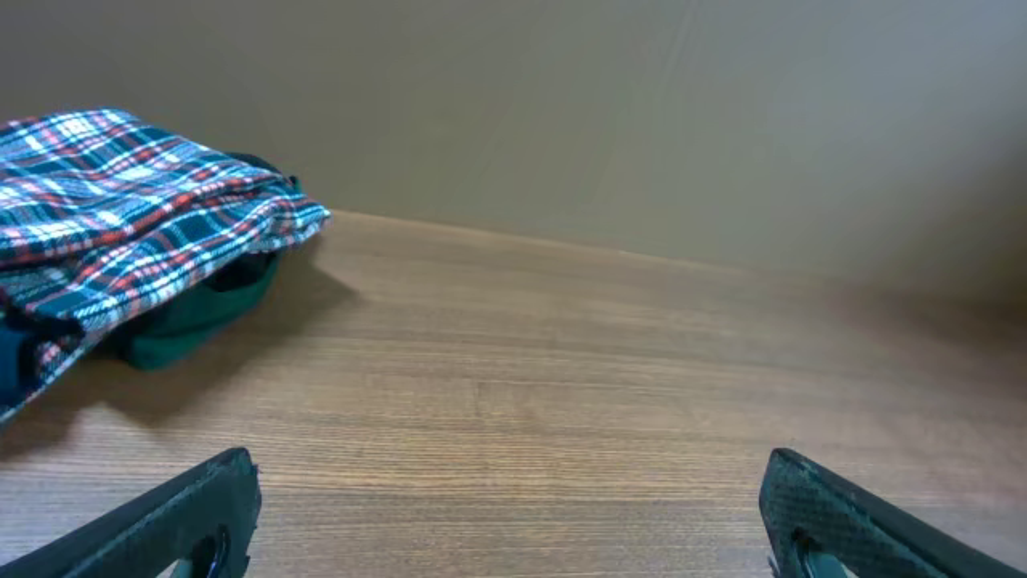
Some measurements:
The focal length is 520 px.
Q: What's the depth to the checked garment seen at (x=130, y=193)?
(a) 185 mm
(b) 90 mm
(c) 377 mm
(d) 44 mm
A: (c)
Q: length the dark green garment seen at (x=201, y=313) please
(a) 202 mm
(b) 593 mm
(c) 118 mm
(d) 346 mm
A: (c)
Q: Does the dark green garment seen at (x=201, y=313) measure less than 16 mm from side to side?
(a) No
(b) Yes
A: (a)
Q: camera to the wooden table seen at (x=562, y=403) distance pls
(a) 3137 mm
(b) 777 mm
(c) 1561 mm
(d) 386 mm
A: (d)
